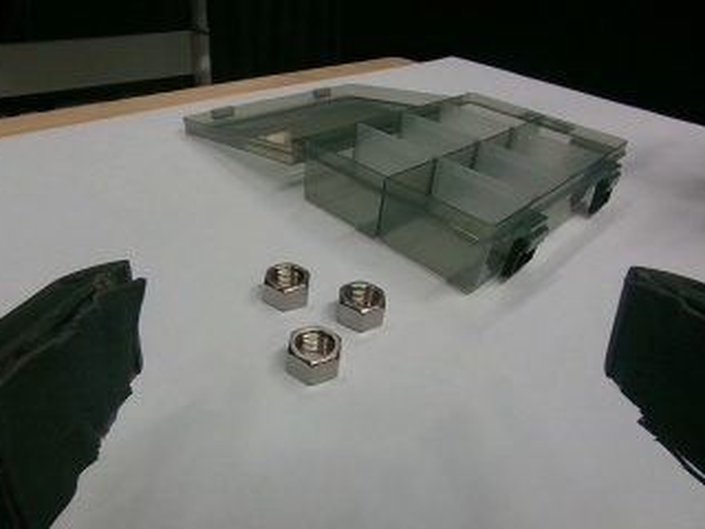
Which is closer to the camera if you compare the point at column 388, row 243 and the point at column 201, row 364?
(A) the point at column 201, row 364 (B) the point at column 388, row 243
Answer: A
Is the point at column 551, row 263 at less than 40cm from the camera?
(A) No (B) Yes
Answer: B
Distance to the point at column 102, row 65 exceeds distance to the point at column 234, row 265 by how much?
(A) 135.8cm (B) 232.2cm
Answer: A
Find the distance between the point at column 397, row 439 and the camera.
(A) 17.4cm (B) 26.5cm
Answer: A
Camera-to-point at column 155, row 481 range?
(A) 9.8cm (B) 15.0cm
Answer: B
Kindly provide the distance between the point at column 102, row 65 and the point at column 155, row 481.
(A) 182.6cm (B) 409.3cm (C) 612.9cm (D) 273.4cm
Answer: A
Quick check: how far is the point at column 551, row 263 from the point at column 234, row 265?
(A) 18.0cm (B) 28.0cm
Answer: A
